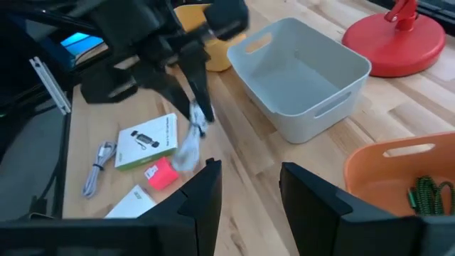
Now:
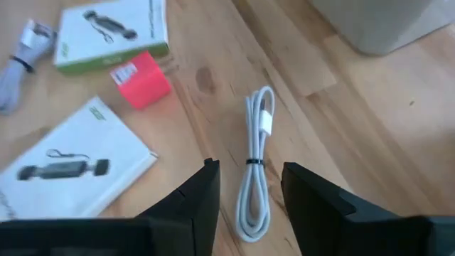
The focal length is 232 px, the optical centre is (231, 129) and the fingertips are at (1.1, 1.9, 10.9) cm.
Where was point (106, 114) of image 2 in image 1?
[142, 195]
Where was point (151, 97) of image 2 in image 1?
[166, 183]
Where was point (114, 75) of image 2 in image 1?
[145, 173]
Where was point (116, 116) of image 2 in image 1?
[147, 196]
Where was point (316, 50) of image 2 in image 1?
[263, 143]
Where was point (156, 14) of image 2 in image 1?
[170, 130]
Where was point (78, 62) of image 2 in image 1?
[127, 164]
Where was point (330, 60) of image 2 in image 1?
[271, 149]
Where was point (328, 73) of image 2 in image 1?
[270, 157]
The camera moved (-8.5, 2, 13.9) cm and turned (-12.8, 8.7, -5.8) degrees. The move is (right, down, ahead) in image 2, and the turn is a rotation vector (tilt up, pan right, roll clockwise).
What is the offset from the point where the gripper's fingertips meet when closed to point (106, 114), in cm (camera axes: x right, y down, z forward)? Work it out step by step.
Same point in image 1: (142, 195)
Lens distortion: small, but the point shifts too little to triangulate reliably
Depth ≈ 19.9 cm
Right of the camera ≈ -10.9 cm
Down from the camera ≈ -1.3 cm
From the fingertips = (right, down, depth) - fingertips = (-10.9, -1.3, 19.9) - (1.1, 1.9, 10.9) = (-12.0, -3.2, 9.0) cm
Between the fingers? no
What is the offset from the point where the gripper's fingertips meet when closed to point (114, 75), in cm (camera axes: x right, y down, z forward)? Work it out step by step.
Same point in image 1: (145, 173)
Lens distortion: small
With the camera's turn undone = (145, 173) rotated by (12.8, -8.7, 5.8) degrees = (102, 111)
Parallax in y = 111 - 75 = 36 px
Pixels from centre = 111 - 129 = -18 px
Depth = (focal length · move down - pixels from centre · move ahead) / parallax = (232 · 2 - (-18) · 13.9) / 36 = (464 - (-250.2)) / 36 = 714.2 / 36 = 19.8 cm
Right of the camera = (x - centre x) · depth / focal length = (114 - 231) · 19.8 / 232 = -10.0 cm
Down from the camera = (y - centre y) · depth / focal length = (75 - 129) · 19.8 / 232 = -4.6 cm
From the fingertips = (right, down, depth) - fingertips = (-10.0, -4.6, 19.8) - (1.1, 1.9, 10.9) = (-11.1, -6.5, 8.9) cm
Between the fingers? no
